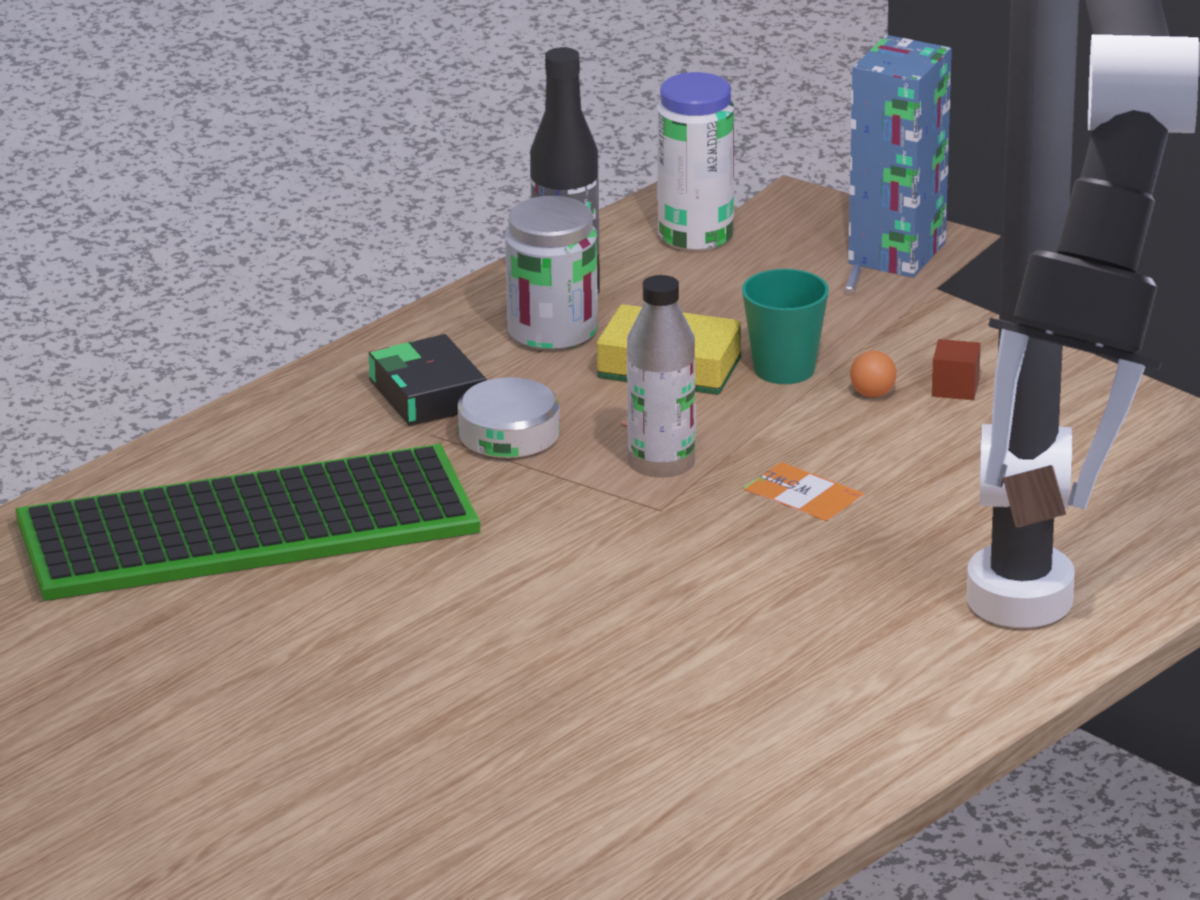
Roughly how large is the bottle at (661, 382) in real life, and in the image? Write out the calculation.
Real span ≈ 17.4 cm
Endpoints: (661, 275), (661, 477)
Span in pixels = 477 - 275 = 202 px
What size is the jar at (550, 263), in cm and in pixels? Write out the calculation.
Real span ≈ 13.3 cm
Endpoints: (550, 196), (552, 350)
Span in pixels = √((552 - 550)² + (350 - 196)²) = 154 px
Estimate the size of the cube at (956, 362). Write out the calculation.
Real span ≈ 5.0 cm
Endpoints: (953, 398), (958, 341)
Span in pixels = √((958 - 953)² + (398 - 341)²) = 57 px
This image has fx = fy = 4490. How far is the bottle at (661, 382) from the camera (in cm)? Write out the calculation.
Depth = focal length · real span / span in pixels = 4490 · 17.4 / 202 = 386.8 cm
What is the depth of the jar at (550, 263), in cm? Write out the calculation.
Depth = focal length · real span / span in pixels = 4490 · 13.3 / 154 = 387.8 cm
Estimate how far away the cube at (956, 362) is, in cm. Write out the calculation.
Depth = focal length · real span / span in pixels = 4490 · 5.0 / 57 = 393.9 cm
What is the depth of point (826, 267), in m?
4.030
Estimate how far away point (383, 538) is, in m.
3.620
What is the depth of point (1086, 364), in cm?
387.4
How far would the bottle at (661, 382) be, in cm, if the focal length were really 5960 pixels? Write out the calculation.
Depth = focal length · real span / span in pixels = 5960 · 17.4 / 202 = 513.4 cm
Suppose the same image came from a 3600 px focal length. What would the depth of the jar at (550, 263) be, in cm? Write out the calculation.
Depth = focal length · real span / span in pixels = 3600 · 13.3 / 154 = 310.9 cm
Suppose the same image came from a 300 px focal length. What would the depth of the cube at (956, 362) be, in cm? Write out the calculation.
Depth = focal length · real span / span in pixels = 300 · 5.0 / 57 = 26.3 cm
